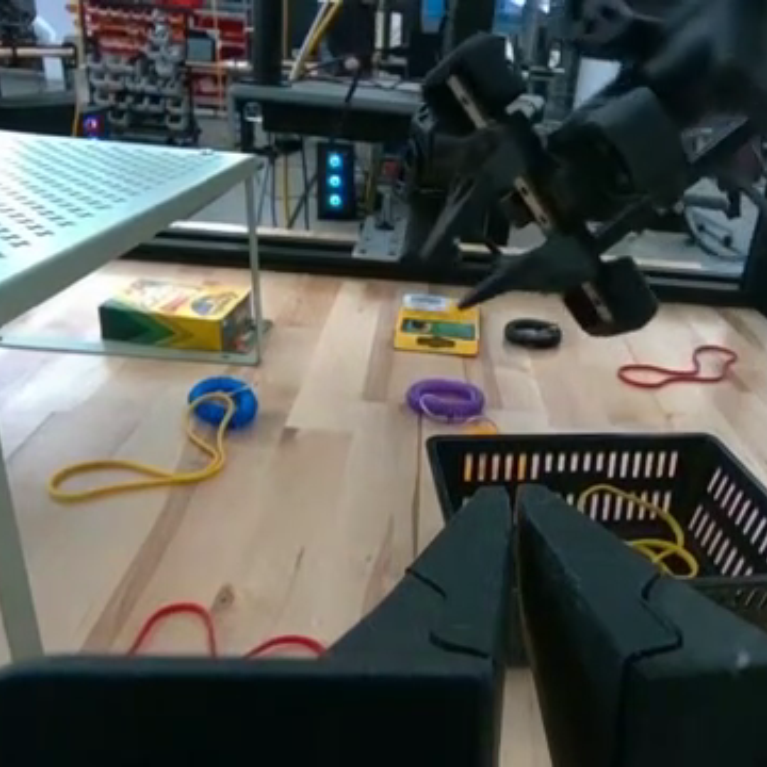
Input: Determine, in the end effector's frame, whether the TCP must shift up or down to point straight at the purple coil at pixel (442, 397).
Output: down
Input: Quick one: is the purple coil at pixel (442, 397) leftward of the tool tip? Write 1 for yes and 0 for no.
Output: 1
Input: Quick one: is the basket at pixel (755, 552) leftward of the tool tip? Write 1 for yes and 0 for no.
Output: 0
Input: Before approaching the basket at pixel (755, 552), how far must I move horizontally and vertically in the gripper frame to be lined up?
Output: 13.0 centimetres right, 12.4 centimetres down
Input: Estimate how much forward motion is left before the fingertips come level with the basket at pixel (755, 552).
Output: roughly 17.8 centimetres
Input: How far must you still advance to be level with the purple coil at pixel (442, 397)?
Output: roughly 37.3 centimetres
